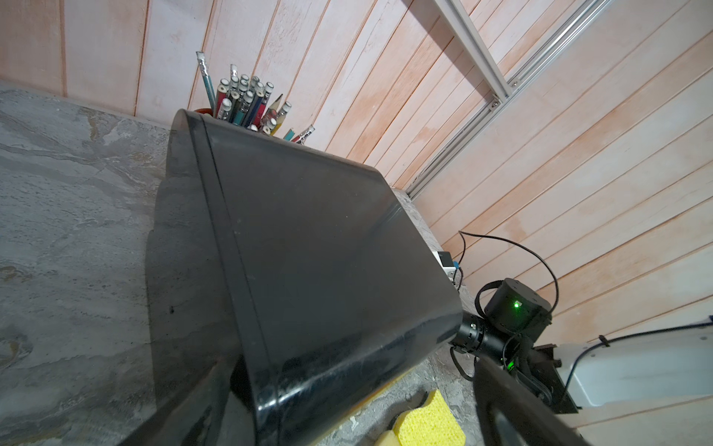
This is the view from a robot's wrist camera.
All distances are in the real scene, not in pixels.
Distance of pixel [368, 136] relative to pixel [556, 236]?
0.526 m
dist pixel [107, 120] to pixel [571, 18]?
0.944 m
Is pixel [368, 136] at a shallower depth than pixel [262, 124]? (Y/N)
N
